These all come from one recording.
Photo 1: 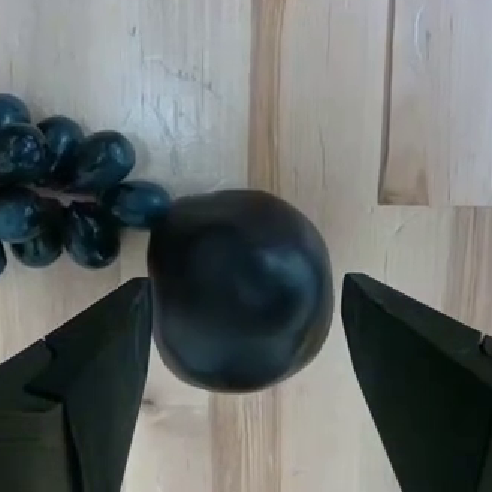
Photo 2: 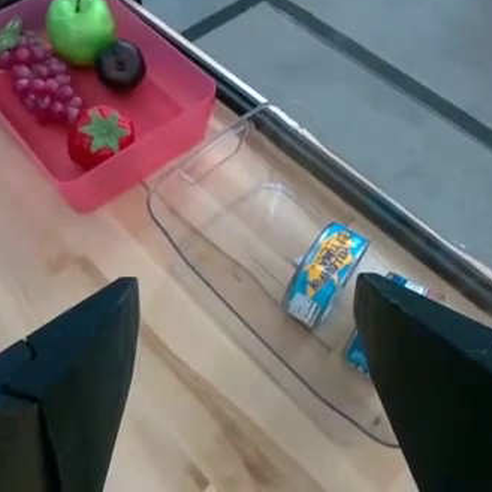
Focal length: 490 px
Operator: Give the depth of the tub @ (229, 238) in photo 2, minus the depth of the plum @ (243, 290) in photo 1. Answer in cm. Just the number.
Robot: 35.3
